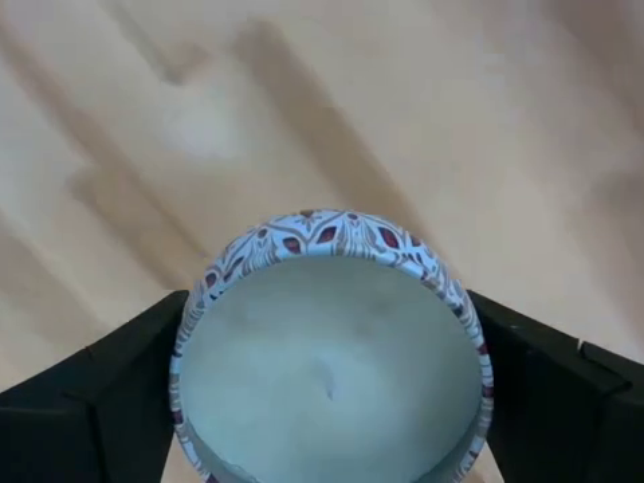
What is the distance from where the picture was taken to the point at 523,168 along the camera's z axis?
0.176 meters

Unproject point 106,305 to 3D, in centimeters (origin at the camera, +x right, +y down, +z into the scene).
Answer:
(-9.3, 2.7, 18.1)

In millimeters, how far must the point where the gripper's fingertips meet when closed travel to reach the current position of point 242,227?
78

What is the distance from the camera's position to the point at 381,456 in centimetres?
9.5

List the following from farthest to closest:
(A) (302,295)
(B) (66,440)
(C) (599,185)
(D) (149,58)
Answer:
1. (C) (599,185)
2. (D) (149,58)
3. (A) (302,295)
4. (B) (66,440)

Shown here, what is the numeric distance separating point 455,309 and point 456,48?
0.119 metres

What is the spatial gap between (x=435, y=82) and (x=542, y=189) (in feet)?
0.199

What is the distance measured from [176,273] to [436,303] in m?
0.126

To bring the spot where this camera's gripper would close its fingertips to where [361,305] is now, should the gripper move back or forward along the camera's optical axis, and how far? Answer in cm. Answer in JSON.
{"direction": "back", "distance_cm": 2.4}

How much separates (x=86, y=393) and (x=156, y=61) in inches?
5.36

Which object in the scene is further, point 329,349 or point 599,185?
point 599,185

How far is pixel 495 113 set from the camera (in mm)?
169

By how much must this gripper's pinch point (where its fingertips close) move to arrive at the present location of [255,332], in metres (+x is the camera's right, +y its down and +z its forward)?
(-0.015, 0.000, -0.024)

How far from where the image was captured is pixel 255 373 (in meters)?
0.089

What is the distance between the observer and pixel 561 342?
80 mm

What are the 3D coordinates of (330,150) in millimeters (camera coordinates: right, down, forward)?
(3, -35, 170)

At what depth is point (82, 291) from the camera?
0.179 m

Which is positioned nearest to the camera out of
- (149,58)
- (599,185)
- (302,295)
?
(302,295)

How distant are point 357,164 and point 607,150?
9.6cm

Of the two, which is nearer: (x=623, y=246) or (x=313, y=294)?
(x=313, y=294)

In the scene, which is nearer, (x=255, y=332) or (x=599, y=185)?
(x=255, y=332)

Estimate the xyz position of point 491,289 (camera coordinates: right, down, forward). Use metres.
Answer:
(0.071, 0.020, 0.190)

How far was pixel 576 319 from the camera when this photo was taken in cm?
19.6

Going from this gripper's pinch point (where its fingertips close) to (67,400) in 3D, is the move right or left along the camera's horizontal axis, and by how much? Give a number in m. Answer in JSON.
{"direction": "left", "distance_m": 0.036}

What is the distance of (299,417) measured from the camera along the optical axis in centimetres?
9.4

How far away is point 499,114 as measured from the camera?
0.169 m
